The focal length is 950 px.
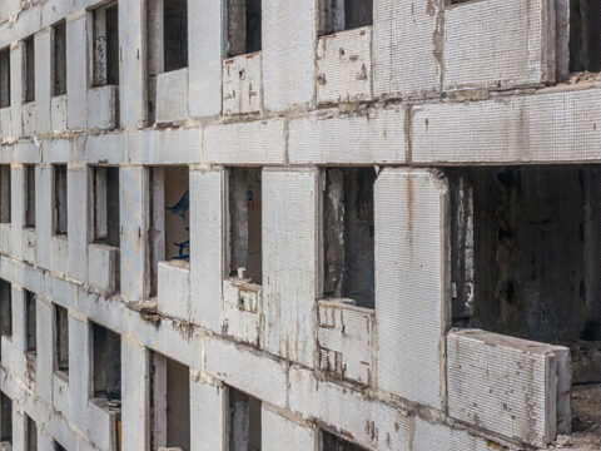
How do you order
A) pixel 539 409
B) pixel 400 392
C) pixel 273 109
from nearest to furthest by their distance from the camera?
pixel 539 409 < pixel 400 392 < pixel 273 109

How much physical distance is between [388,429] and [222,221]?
9.38ft

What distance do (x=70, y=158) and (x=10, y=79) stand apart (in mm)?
4256

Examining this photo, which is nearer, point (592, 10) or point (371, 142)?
point (371, 142)

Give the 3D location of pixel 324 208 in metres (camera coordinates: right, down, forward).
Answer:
(0.17, -0.13, 7.19)

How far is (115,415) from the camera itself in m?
11.0

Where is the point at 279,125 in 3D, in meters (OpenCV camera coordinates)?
(-0.17, -0.79, 7.54)

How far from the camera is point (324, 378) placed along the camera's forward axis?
700cm

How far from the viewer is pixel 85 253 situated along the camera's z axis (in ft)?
38.9

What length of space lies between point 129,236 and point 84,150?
189cm

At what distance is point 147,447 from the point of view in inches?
394

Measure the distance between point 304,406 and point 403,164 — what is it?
2134 mm

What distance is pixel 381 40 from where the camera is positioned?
20.9 ft

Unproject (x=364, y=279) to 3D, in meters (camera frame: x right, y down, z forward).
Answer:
(0.48, 0.42, 7.44)

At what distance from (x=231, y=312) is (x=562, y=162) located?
3.95 meters

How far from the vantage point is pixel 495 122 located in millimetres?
5455

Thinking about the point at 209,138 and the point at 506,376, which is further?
the point at 209,138

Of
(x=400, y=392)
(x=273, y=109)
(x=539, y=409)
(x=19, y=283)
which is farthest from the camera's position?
(x=19, y=283)

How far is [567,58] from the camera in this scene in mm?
5219

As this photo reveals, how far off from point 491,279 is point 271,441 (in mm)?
2133

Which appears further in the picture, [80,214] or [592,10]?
[80,214]

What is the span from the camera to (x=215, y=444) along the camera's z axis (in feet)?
28.2

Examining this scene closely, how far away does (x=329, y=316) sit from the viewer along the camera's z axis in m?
6.95
